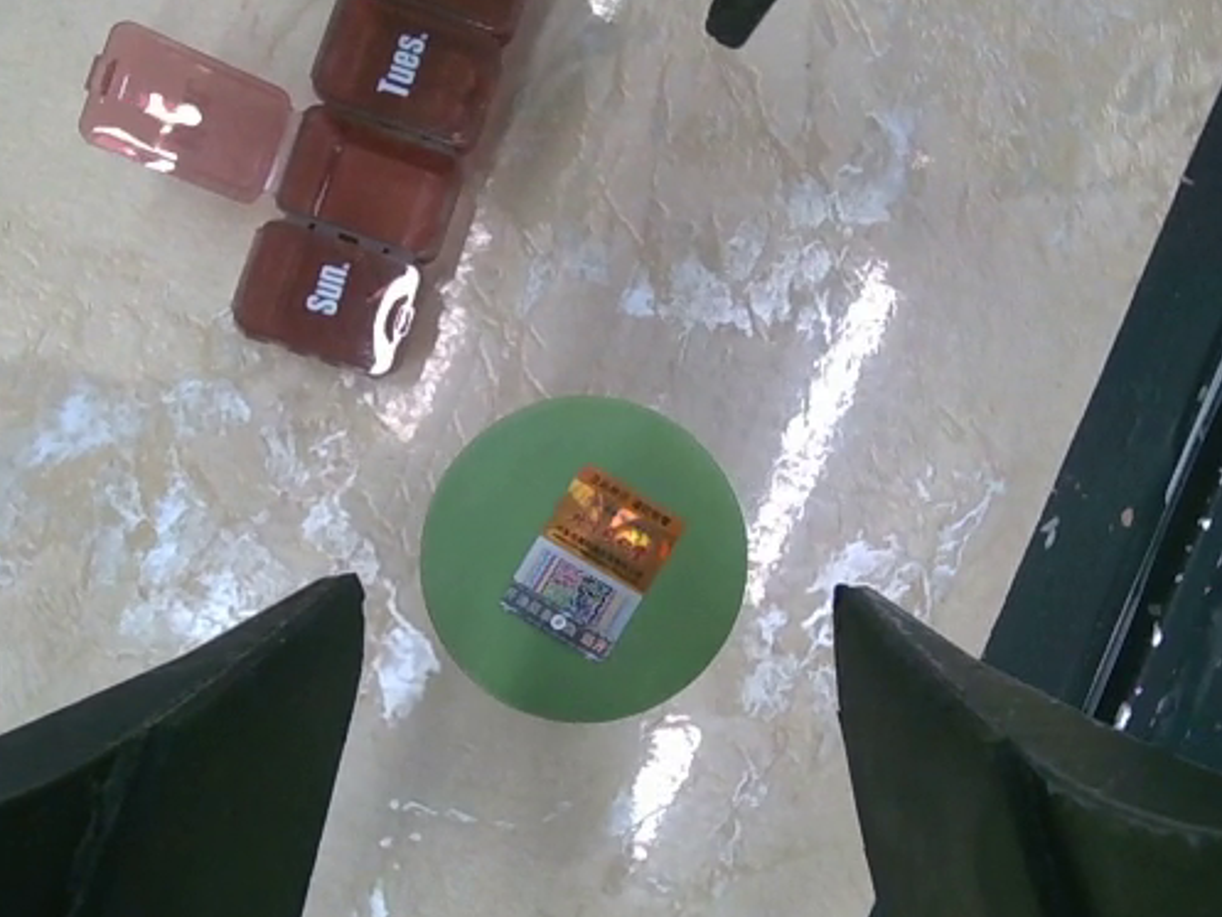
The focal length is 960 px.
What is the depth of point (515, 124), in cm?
24.6
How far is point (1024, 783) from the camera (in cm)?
7.7
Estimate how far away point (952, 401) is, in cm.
25.7
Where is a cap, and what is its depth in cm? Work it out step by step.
Position in the image: (490, 512)
Edges: (421, 560), (746, 560)
Apparent size = 746 − 421 = 325 px
Actual size ≈ 4.9 cm
Depth = focal length × actual size / apparent size = 960 × 4.9 / 325 = 14.5 cm
